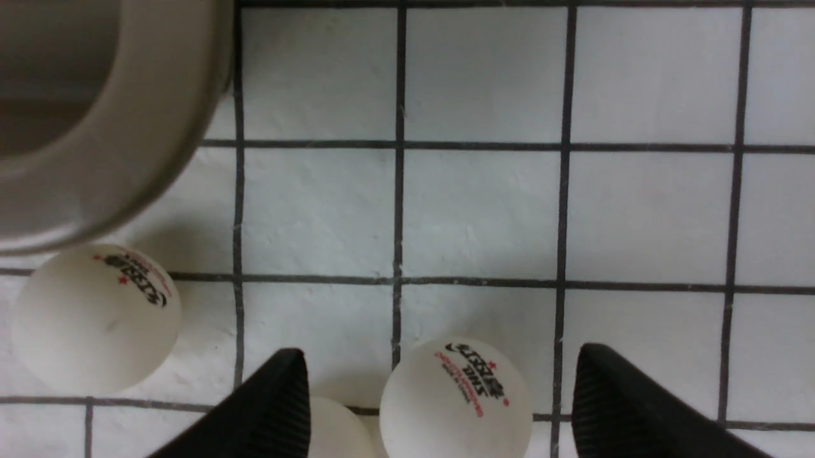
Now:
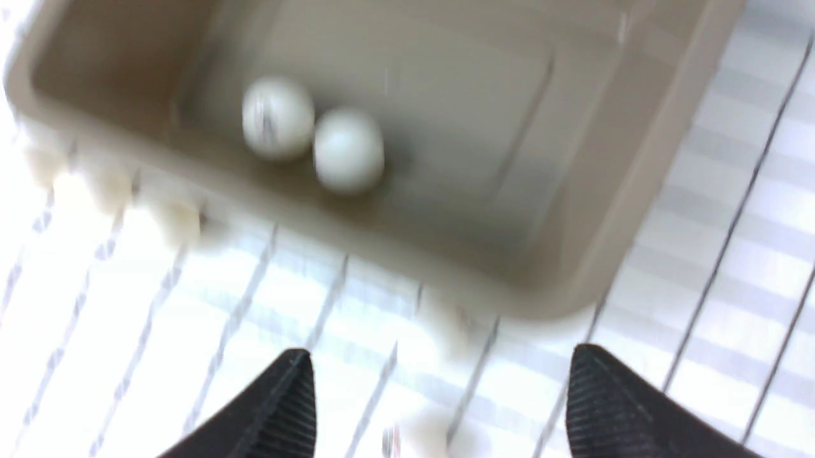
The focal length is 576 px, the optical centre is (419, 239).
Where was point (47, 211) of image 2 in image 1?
out of view
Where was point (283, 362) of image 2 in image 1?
on the gripper
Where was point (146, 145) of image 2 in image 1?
out of view
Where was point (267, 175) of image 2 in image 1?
out of view
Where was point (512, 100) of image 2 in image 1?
out of view
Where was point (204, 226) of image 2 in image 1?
out of view
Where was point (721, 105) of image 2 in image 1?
out of view
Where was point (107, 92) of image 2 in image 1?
out of view
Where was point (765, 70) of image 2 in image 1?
out of view
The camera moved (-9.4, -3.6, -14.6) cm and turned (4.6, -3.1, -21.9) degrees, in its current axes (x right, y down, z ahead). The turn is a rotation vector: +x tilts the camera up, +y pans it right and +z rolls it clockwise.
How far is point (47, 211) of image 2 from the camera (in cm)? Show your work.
Same point in image 1: out of view, so can't triangulate
Depth ≈ 35.9 cm
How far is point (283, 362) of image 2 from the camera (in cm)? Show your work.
Same point in image 1: it moves with the camera, so can't triangulate
Depth ≈ 10.7 cm
